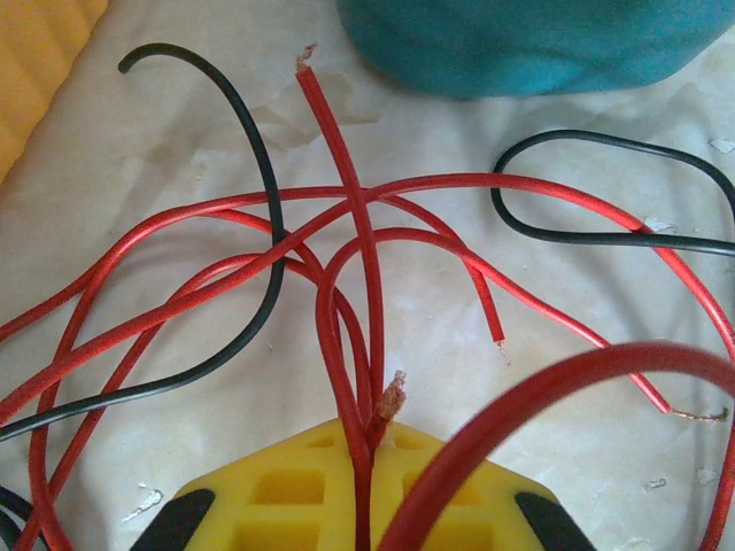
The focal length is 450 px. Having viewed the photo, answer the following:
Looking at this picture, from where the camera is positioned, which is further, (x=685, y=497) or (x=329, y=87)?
(x=329, y=87)

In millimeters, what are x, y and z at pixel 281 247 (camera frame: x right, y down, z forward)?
(-19, -8, 110)

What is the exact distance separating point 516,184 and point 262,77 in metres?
0.095

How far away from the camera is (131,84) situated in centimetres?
15.2

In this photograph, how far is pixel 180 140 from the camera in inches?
5.78

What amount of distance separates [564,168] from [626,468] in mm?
99

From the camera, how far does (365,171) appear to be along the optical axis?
0.151m

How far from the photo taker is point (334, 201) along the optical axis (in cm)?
14.5

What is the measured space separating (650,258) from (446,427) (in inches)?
3.64

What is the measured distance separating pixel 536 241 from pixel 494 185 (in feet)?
0.088

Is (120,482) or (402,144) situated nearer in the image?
(120,482)

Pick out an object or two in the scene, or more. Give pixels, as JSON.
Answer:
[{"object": "red strand", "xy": [357, 229]}]

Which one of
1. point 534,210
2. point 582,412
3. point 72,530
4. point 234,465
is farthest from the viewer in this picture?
point 534,210

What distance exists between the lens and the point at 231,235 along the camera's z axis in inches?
5.41

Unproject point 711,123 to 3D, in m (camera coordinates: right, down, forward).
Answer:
(0.138, -0.061, 0.176)

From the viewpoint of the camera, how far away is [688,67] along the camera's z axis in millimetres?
185

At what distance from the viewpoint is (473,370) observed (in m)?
0.132

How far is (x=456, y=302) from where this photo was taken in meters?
0.138
